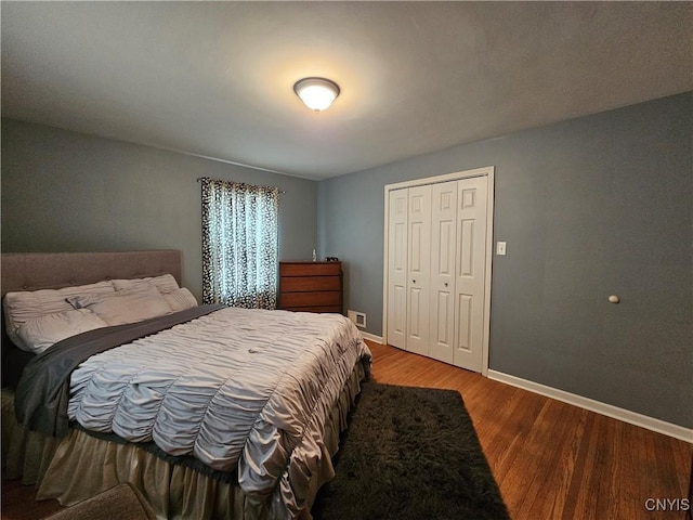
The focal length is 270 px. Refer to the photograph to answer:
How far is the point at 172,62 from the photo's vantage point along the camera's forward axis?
153cm

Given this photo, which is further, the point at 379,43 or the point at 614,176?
the point at 614,176

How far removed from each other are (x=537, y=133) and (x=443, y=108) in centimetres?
99

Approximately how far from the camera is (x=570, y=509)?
1.35 meters

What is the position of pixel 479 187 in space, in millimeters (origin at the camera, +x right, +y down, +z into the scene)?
(1332, -723, 2734)

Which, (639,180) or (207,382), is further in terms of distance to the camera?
(639,180)

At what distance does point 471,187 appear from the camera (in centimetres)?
279

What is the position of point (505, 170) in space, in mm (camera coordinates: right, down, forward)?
(1495, -842, 2566)

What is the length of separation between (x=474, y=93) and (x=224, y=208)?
2860 millimetres

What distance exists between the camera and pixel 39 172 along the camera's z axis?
88.0 inches

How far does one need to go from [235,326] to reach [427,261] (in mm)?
2151

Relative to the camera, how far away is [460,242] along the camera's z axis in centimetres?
288

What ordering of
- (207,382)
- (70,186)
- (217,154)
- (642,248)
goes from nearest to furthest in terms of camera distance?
(207,382), (642,248), (70,186), (217,154)

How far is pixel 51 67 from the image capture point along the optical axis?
1.56 m

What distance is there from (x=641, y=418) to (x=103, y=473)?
3364 millimetres

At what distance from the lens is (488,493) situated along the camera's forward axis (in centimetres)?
140

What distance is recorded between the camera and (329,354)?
1733mm

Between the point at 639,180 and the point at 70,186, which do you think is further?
the point at 70,186

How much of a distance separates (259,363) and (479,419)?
5.59ft

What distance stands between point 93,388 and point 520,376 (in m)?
3.12

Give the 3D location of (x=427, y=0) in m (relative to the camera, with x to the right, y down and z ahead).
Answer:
(0.34, -1.09, 1.14)

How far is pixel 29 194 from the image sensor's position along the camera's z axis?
219 cm

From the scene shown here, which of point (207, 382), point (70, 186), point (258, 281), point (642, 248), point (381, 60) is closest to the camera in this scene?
point (207, 382)
